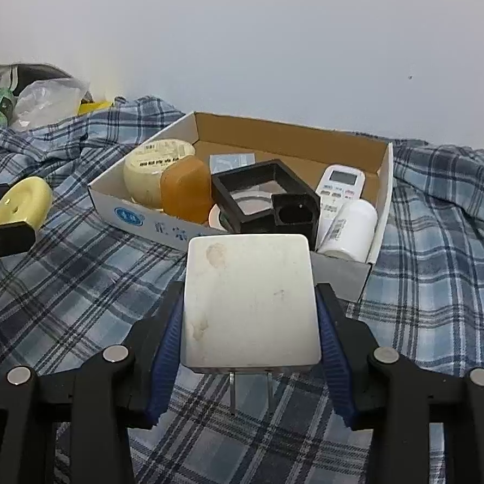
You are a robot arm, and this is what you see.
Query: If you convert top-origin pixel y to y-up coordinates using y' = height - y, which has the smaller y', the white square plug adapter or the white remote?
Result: the white square plug adapter
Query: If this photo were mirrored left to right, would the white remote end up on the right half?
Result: no
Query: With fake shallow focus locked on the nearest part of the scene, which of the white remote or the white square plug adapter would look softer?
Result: the white remote
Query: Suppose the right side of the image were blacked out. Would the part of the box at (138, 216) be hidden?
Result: no
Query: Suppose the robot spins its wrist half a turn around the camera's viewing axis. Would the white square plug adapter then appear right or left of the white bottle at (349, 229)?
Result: right
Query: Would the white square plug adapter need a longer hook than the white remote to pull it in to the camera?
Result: no
